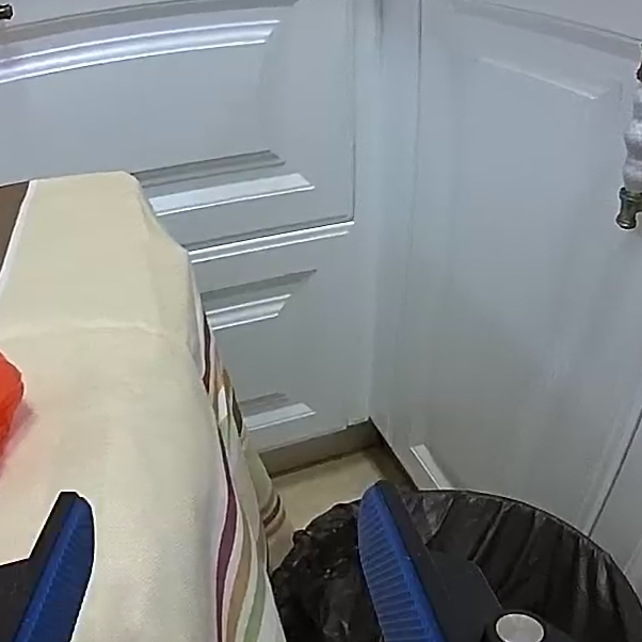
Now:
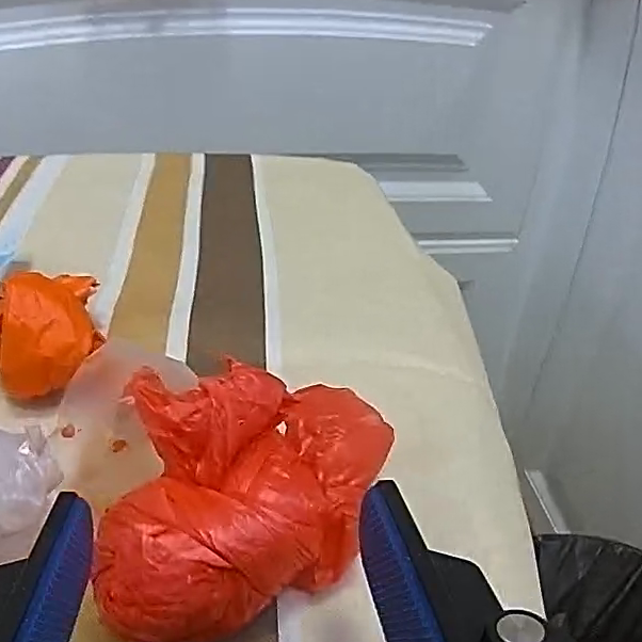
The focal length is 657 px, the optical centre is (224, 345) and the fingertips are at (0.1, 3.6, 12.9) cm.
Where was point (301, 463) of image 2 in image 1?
out of view
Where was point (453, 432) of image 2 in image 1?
[113, 372]
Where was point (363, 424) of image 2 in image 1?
out of view
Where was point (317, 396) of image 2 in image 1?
out of view
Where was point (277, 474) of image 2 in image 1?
out of view
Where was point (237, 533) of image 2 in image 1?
out of view
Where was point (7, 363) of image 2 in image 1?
out of view
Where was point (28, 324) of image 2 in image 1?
out of view
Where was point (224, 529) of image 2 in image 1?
out of view
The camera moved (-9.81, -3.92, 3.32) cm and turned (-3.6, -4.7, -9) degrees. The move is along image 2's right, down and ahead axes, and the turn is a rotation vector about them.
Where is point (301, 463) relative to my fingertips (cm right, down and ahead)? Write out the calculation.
Match in image 1: out of view, so can't triangulate
Estimated depth ≈ 15.8 cm
Right of the camera = (x - centre x) * depth / focal length = (301 - 224) * 15.8 / 657 = 1.9 cm
Down from the camera = (y - centre y) * depth / focal length = (463 - 345) * 15.8 / 657 = 2.8 cm
From the fingertips = (right, down, depth) - fingertips = (1.9, 2.8, 15.8) - (0.1, 3.6, 12.9) = (1.8, -0.8, 2.9) cm
Would the fingertips close on that exact spot? no
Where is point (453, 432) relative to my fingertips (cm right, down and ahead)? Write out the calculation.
Match in image 1: (113, 372)
Lens distortion: small
Corrected for the turn = (113, 372) rotated by (3.6, 4.7, 9) degrees = (168, 317)
Parallax in x = 168 - 453 = -285 px
Pixels from centre = 168 - 224 = -56 px
Depth = (focal length * move right - pixels from centre * move ahead) / parallax = (657 * (-9.81) - (-56) * 3.32) / (-285) = (-6445.17 - (-185.92)) / (-285) = -6259.25 / (-285) = 22.0 cm
Right of the camera ≈ 8.1 cm
Down from the camera ≈ 3.1 cm
From the fingertips = (right, down, depth) - fingertips = (8.1, 3.1, 22.0) - (0.1, 3.6, 12.9) = (8.0, -0.5, 9.1) cm
Would the fingertips close on that exact spot? no
